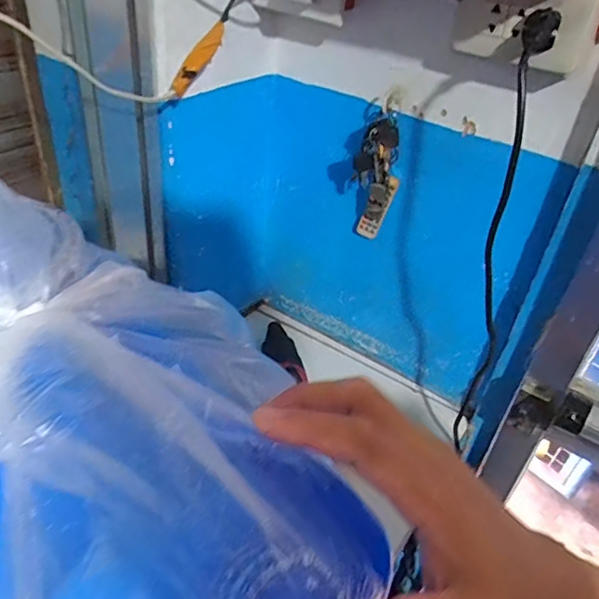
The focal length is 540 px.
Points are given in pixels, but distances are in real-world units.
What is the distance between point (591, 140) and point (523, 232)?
125 millimetres

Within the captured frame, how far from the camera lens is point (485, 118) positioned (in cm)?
59.1

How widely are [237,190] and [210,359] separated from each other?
2.005 feet

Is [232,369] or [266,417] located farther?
[232,369]

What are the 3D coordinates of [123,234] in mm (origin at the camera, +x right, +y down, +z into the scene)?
(-211, -78, 646)

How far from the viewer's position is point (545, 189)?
58.7 cm

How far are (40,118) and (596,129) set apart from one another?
0.713 metres

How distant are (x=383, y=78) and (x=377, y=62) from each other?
0.063 feet

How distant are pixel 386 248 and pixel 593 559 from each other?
1536mm

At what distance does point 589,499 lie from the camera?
1854 millimetres

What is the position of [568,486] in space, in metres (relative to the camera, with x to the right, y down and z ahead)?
(0.931, 0.645, 1.831)

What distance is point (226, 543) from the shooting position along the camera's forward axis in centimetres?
17.1

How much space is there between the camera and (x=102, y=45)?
55.6 cm

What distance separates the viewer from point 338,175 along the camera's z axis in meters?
0.756

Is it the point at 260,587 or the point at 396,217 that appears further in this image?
the point at 396,217

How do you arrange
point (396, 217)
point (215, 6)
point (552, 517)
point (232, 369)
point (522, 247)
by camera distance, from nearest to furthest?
point (232, 369)
point (215, 6)
point (522, 247)
point (396, 217)
point (552, 517)

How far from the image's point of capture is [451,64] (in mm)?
577

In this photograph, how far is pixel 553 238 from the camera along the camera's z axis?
599 mm

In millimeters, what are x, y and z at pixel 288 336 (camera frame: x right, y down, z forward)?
(-17, 58, 843)

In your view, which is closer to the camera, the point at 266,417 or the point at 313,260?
the point at 266,417

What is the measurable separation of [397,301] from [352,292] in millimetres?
79

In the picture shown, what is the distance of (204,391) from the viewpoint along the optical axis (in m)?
0.237

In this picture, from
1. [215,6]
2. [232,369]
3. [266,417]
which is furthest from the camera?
[215,6]
